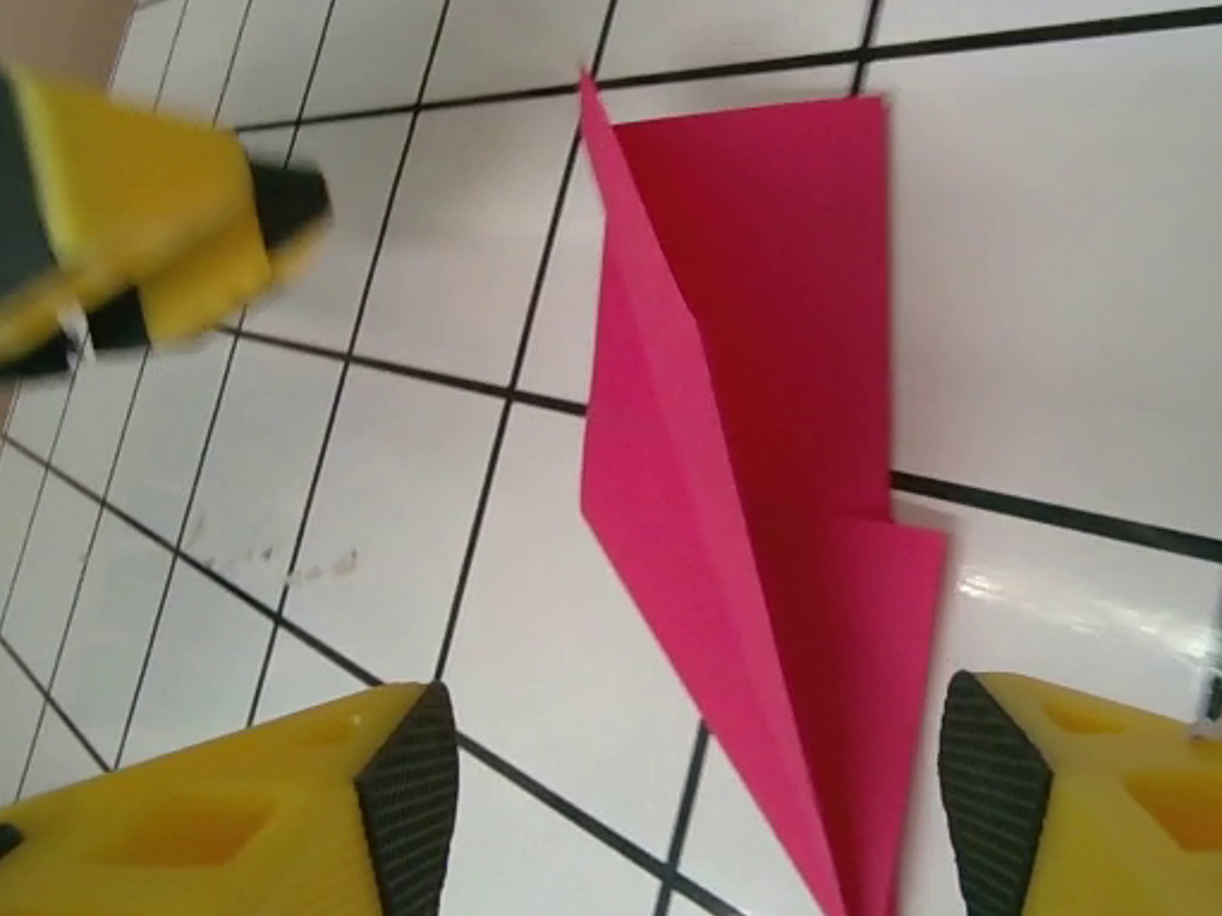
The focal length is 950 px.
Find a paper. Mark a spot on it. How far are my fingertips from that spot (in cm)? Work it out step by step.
Where the fingertips would meet: at (699, 729), depth ≈ 9.3 cm
Paper: at (740, 400), depth ≈ 22.9 cm
Forward = object depth - fingertip depth = 22.9 - 9.3 = 13.6 cm
Right of the fingertips ≈ 1.3 cm
Down from the fingertips ≈ -3.0 cm
Total distance = sqrt(forward^2 + right^2 + down^2) = sqrt(13.6^2 + 1.3^2 + (-3.0)^2) = 14.0 cm
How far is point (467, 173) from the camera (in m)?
0.332
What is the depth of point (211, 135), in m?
0.191
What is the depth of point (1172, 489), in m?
0.166
